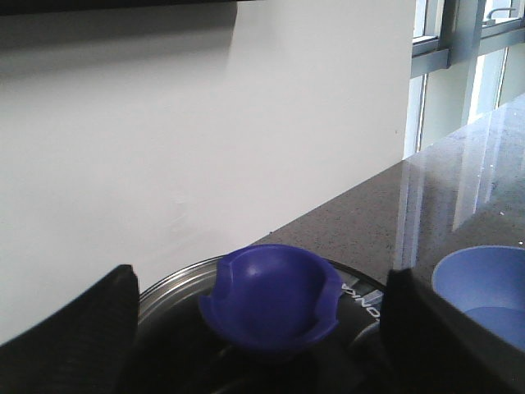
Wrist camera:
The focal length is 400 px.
the bowl @ [271, 304] lateral displacement relative to the gripper	0.4 centimetres right.
fingers to the bowl @ [271, 304] forward along the gripper's pointing direction	4.5 centimetres.
